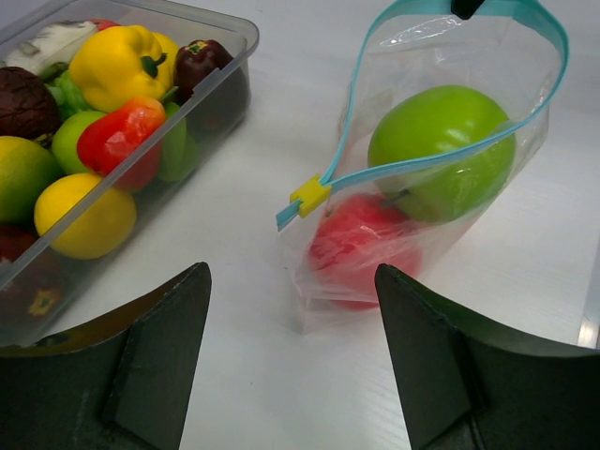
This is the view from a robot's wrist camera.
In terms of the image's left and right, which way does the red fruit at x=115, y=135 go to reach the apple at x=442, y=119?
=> right
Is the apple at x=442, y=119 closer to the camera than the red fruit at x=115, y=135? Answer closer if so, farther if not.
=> closer
